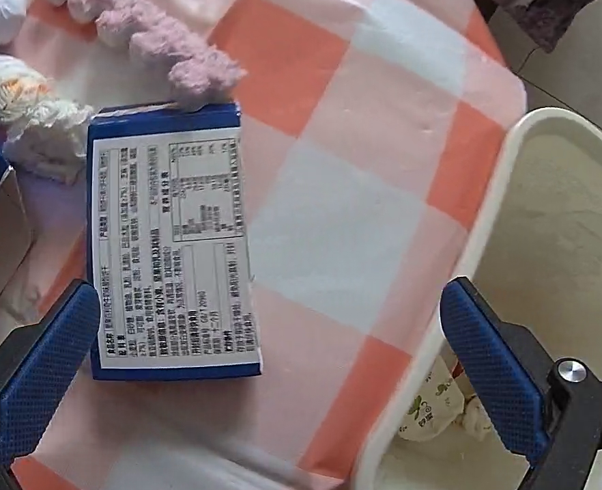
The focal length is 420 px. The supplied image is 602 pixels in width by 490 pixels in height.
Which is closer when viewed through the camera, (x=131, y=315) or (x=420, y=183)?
(x=131, y=315)

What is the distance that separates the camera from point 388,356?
0.150 meters

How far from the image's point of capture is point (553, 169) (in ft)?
0.688

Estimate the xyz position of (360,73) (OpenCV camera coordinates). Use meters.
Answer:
(0.027, -0.074, 0.171)

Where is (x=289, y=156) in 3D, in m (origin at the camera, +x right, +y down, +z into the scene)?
(-0.004, -0.034, 0.161)

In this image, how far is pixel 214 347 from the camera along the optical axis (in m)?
0.128

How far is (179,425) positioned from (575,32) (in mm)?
761

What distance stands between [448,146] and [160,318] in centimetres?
13.2

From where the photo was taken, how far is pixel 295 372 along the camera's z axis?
0.146 m

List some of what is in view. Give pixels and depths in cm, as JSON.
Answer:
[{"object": "white label", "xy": [170, 241], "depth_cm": 12.9}, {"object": "white bin", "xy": [580, 303], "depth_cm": 31.5}]

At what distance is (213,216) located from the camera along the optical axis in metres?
0.135

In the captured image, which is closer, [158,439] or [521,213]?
[158,439]

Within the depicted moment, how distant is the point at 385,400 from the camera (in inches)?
5.81

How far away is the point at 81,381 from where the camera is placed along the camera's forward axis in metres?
0.138

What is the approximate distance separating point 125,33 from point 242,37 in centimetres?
5.1

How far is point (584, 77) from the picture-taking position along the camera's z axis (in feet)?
1.685

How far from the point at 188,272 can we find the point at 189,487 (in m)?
0.083

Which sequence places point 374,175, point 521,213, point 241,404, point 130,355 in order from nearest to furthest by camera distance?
point 130,355 < point 241,404 < point 374,175 < point 521,213
